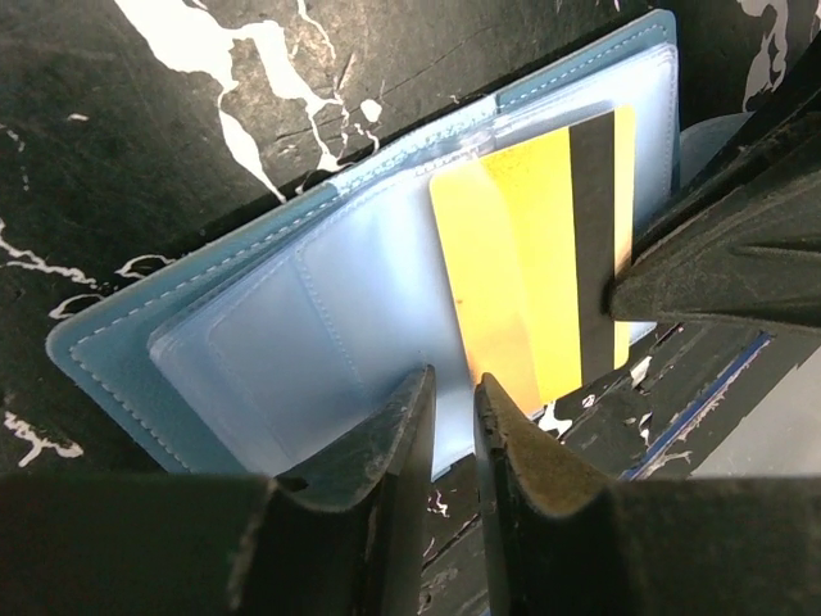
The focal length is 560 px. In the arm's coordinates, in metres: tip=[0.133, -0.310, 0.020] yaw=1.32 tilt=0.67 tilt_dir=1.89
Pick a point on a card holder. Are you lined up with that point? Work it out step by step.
Card holder: at (250, 349)
Where the gripper would land if lowered straight down: (448, 378)
Offset right in the image ≈ -0.047 m
Offset up in the image ≈ 0.025 m
Image right, in the arm's axes = (cos(yaw), sin(yaw)) = (cos(1.32), sin(1.32)) = (0.248, 0.969)
Image up, in the arm's axes = (-sin(yaw), cos(yaw)) = (-0.969, 0.248)
Move = offset right × image right + offset up × image up = -0.047 × (0.248, 0.969) + 0.025 × (-0.969, 0.248) = (-0.036, -0.039) m
Target = tip + move = (0.133, -0.310) + (-0.036, -0.039) = (0.097, -0.349) m
Length of the move = √((-0.036)² + (-0.039)²) = 0.053 m
Lined up (within 0.02 m)? 0.053 ≥ 0.02, so no
